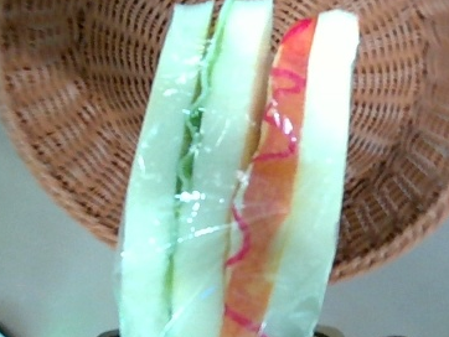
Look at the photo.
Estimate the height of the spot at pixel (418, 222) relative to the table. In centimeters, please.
6.0 centimetres.

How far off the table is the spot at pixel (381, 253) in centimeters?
5.9 centimetres.

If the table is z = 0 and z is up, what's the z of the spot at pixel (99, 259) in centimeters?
0.0 centimetres.

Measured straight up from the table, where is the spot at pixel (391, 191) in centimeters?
3.2 centimetres.

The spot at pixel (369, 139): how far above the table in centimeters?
1.7 centimetres.

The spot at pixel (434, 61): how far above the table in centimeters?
2.0 centimetres.

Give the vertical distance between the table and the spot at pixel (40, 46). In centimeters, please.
3.4 centimetres.

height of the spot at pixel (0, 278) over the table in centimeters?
0.0 centimetres.

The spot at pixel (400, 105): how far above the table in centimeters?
1.6 centimetres.

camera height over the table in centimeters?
30.0 centimetres.

